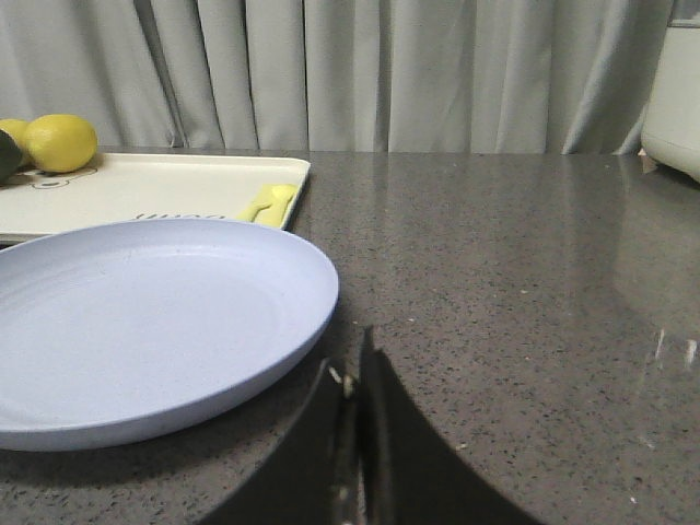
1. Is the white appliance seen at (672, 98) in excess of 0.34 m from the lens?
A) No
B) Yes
B)
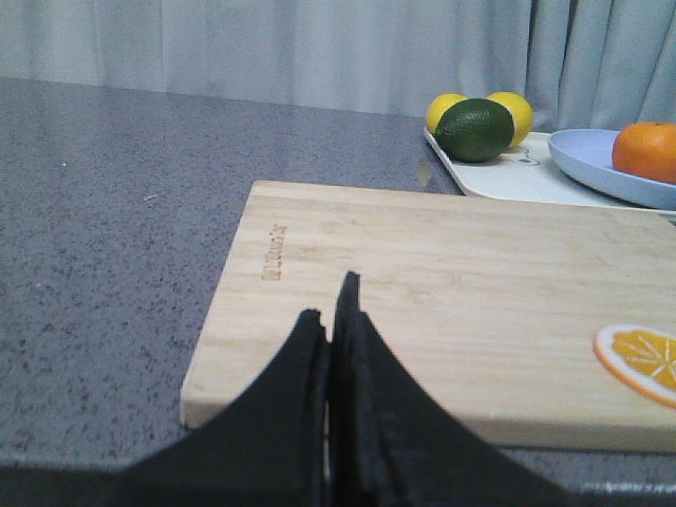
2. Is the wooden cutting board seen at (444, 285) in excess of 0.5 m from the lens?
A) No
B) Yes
A)
